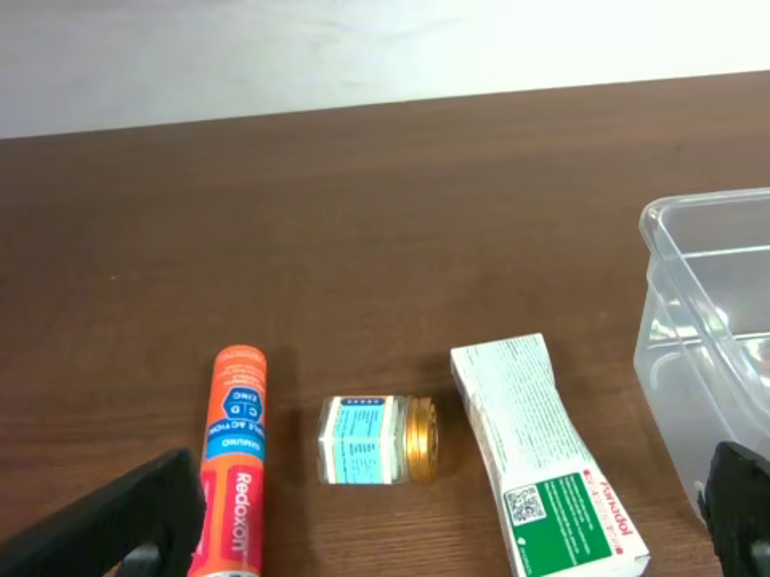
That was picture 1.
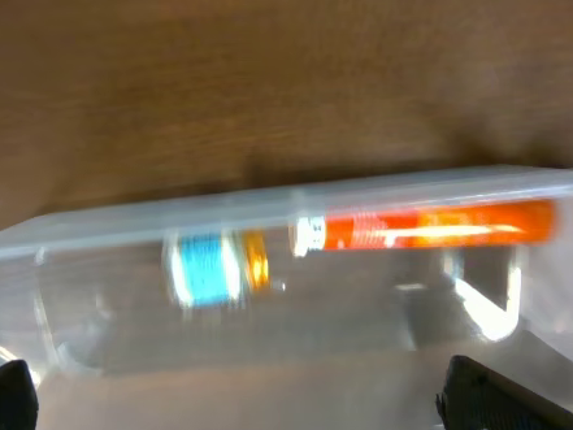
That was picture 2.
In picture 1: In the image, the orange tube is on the left.
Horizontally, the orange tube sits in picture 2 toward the right.
